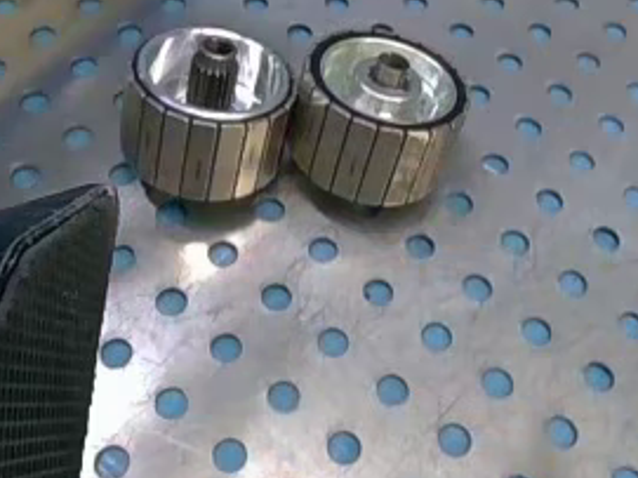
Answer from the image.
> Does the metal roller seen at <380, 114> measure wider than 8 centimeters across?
No
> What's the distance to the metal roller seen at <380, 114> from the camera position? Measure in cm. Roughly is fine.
It's roughly 19 centimeters from the lens.
